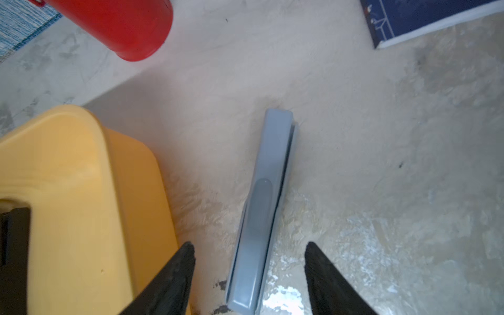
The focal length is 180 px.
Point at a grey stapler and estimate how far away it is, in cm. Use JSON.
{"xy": [268, 163], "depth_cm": 12.6}
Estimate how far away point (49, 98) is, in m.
0.252
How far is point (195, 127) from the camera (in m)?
0.185
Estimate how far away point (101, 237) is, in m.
0.190
